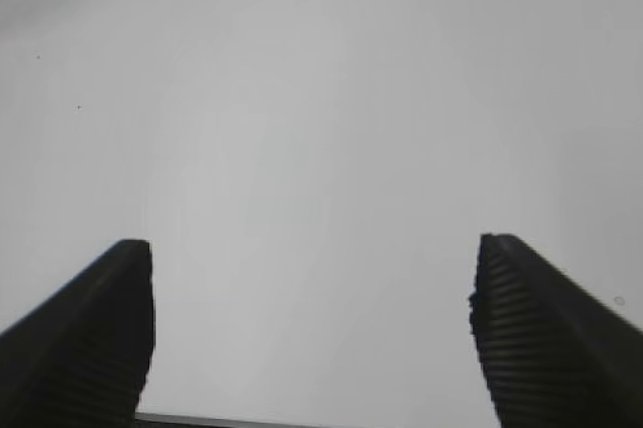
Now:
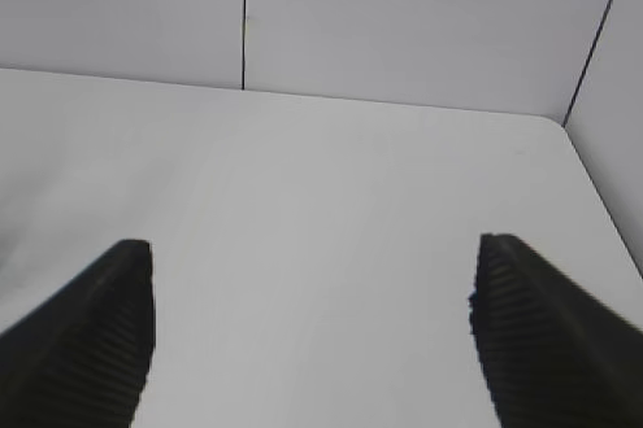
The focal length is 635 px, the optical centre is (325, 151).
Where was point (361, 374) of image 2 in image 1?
[388, 126]
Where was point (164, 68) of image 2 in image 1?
out of view
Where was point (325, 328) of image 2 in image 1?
[351, 82]
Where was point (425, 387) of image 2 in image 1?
[453, 140]
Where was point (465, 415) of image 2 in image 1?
[492, 167]
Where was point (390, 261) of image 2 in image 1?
[423, 18]
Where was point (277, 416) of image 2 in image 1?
[301, 162]
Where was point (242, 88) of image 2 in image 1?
out of view
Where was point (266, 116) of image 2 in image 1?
out of view
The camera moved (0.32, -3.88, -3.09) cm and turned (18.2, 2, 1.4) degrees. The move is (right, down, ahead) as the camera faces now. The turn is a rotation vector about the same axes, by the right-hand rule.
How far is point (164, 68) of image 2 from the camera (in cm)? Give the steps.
In image 1: out of view, so can't triangulate
Estimated depth ≈ 78.0 cm
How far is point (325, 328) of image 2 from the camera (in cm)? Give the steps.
In image 1: (351, 82)
Lens distortion: small
Without the rotation = (351, 82) rotated by (-18.2, -2, -1.4) degrees = (330, 286)
Shift in y = 286 - 328 = -42 px
Pixels from centre = 286 - 151 = 135 px
Depth = (focal length * move down - pixels from centre * move ahead) / shift = (635 * (-3.88) - 135 * (-3.09)) / (-42) = (-2463.8 - (-417.15)) / (-42) = -2046.65 / (-42) = 48.7 cm
